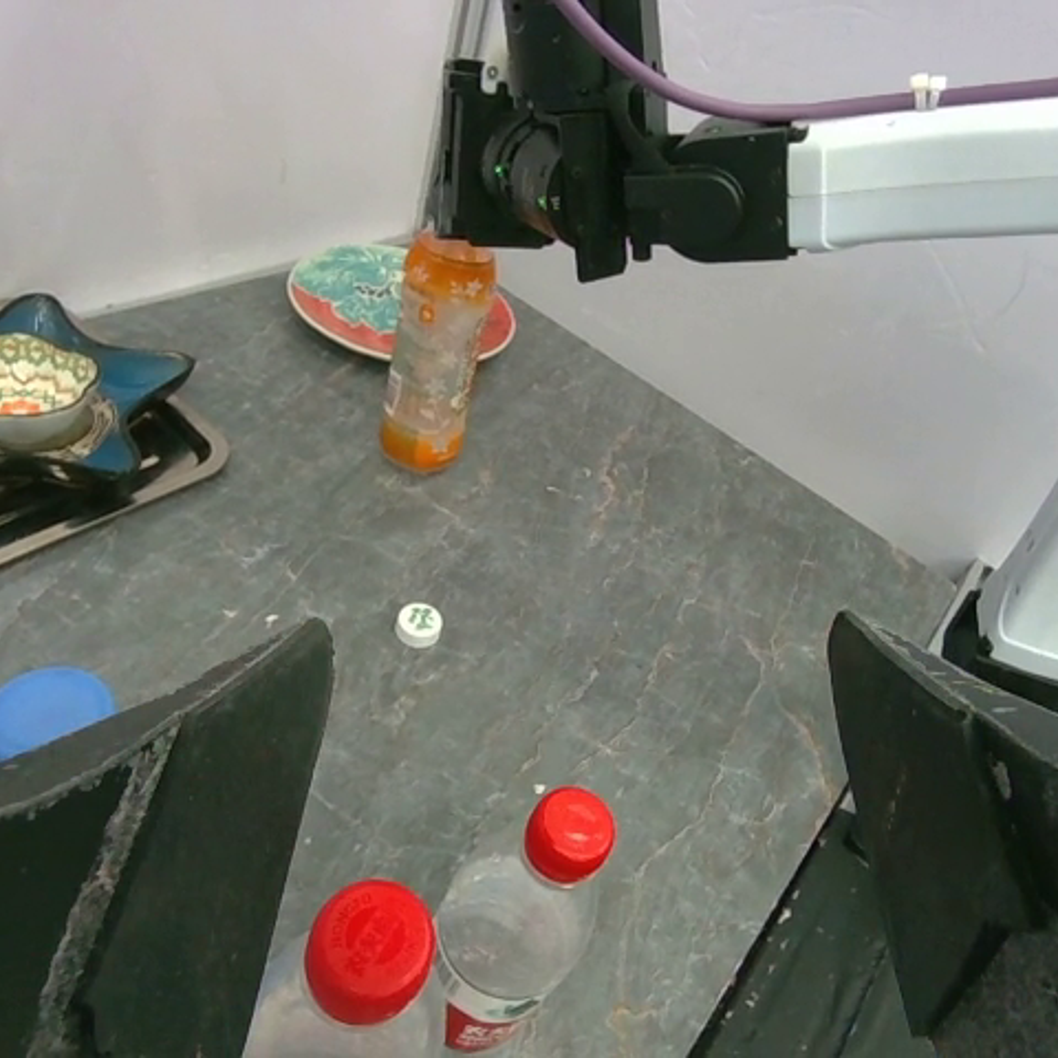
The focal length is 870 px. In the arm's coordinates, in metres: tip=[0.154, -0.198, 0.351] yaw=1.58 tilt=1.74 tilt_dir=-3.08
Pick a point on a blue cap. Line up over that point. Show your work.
Blue cap: pixel (40, 706)
Where the gripper would land: (428, 1003)
Error right in the picture: about -0.123 m
Error up in the picture: about 0.049 m
Picture right, in the arm's axes = (cos(yaw), sin(yaw)) = (cos(1.58), sin(1.58)) = (-0.009, 1.000)
Picture up, in the arm's axes = (-sin(yaw), cos(yaw)) = (-1.000, -0.009)
Move = error right * picture right + error up * picture up = -0.123 * (-0.009, 1.000) + 0.049 * (-1.000, -0.009) = (-0.048, -0.123) m
Goal = tip + move = (0.154, -0.198) + (-0.048, -0.123) = (0.106, -0.321) m
Distance to move = sqrt((-0.048)^2 + (-0.123)^2) = 0.132 m
Already lined up (within 0.02 m)? 0.132 >= 0.02, so no
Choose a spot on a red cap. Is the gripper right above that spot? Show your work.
Red cap: pixel (369, 953)
Where the gripper would land: (428, 1003)
Error right in the picture: about -0.021 m
Error up in the picture: about -0.008 m (measured in the arm's xy plane; from this camera angle, the point appears above the landing spot)
Picture right, in the arm's axes = (cos(yaw), sin(yaw)) = (cos(1.58), sin(1.58)) = (-0.009, 1.000)
Picture up, in the arm's axes = (-sin(yaw), cos(yaw)) = (-1.000, -0.009)
Move = error right * picture right + error up * picture up = -0.021 * (-0.009, 1.000) + (-0.008) * (-1.000, -0.009) = (0.008, -0.021) m
Goal = tip + move = (0.154, -0.198) + (0.008, -0.021) = (0.162, -0.219) m
Distance to move = sqrt(0.008^2 + (-0.021)^2) = 0.022 m
Lined up (within 0.02 m)? 0.022 >= 0.02, so no
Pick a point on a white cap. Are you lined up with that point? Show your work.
White cap: pixel (417, 622)
Where the gripper would land: (428, 1003)
Error right in the picture: about -0.022 m
Error up in the picture: about 0.298 m
Picture right, in the arm's axes = (cos(yaw), sin(yaw)) = (cos(1.58), sin(1.58)) = (-0.009, 1.000)
Picture up, in the arm's axes = (-sin(yaw), cos(yaw)) = (-1.000, -0.009)
Move = error right * picture right + error up * picture up = -0.022 * (-0.009, 1.000) + 0.298 * (-1.000, -0.009) = (-0.298, -0.025) m
Goal = tip + move = (0.154, -0.198) + (-0.298, -0.025) = (-0.144, -0.223) m
Distance to move = sqrt((-0.298)^2 + (-0.025)^2) = 0.299 m
Lined up (within 0.02 m)? 0.299 >= 0.02, so no
